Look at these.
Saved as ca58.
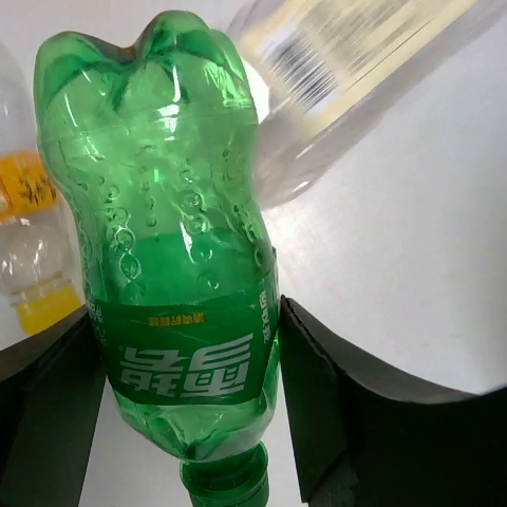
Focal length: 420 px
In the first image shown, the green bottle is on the left.
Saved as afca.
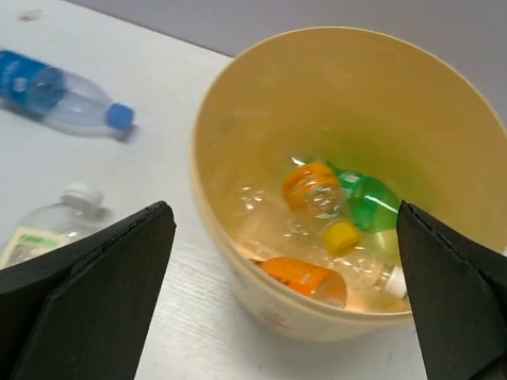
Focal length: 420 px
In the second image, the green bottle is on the right.
